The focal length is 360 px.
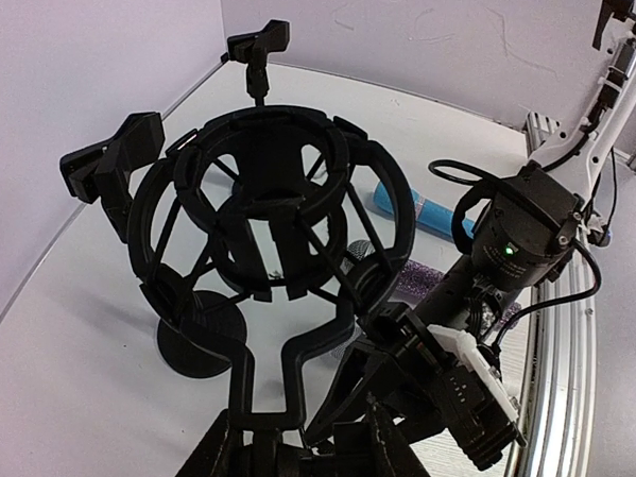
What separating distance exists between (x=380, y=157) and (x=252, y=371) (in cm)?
7.9

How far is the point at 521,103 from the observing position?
0.674 meters

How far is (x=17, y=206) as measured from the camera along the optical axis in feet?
1.342

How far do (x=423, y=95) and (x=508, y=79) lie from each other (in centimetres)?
19.9

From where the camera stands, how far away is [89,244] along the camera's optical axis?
0.476 meters

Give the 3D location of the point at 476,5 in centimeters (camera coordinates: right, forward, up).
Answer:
(31.1, 55.7, 44.8)

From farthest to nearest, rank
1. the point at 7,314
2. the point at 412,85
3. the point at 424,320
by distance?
the point at 412,85 > the point at 7,314 > the point at 424,320

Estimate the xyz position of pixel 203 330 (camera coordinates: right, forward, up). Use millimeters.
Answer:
(-31, 93, -25)

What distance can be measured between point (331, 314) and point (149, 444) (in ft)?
0.877

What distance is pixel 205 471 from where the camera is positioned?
6.1 cm

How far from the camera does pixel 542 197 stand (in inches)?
7.77

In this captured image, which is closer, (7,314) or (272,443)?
(272,443)

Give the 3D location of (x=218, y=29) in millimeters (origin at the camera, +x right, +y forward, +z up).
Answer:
(-239, 758, 510)

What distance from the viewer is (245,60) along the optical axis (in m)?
0.343

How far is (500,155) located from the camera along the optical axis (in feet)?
2.053

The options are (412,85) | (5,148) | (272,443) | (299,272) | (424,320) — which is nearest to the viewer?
(272,443)

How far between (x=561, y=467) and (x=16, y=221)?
0.815 metres

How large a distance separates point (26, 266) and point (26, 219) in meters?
0.078

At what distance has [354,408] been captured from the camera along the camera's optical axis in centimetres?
20.4

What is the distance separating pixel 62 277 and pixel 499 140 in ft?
2.674

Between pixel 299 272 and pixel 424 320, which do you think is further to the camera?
pixel 424 320

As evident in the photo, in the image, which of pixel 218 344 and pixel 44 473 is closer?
pixel 218 344

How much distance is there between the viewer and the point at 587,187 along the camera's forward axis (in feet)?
0.750
